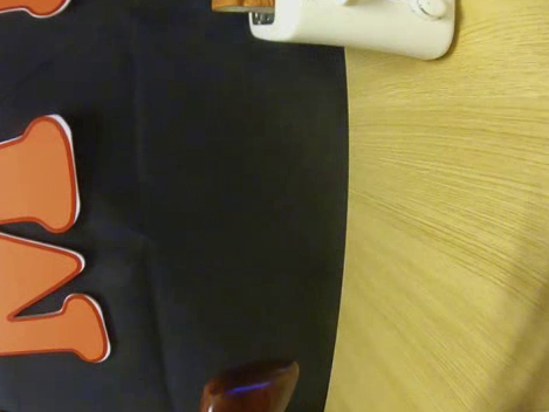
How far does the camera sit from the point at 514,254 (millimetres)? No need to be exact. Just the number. 301
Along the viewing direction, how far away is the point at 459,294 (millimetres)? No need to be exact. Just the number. 382
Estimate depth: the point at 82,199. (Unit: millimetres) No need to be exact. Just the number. 440
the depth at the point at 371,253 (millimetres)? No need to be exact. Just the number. 549
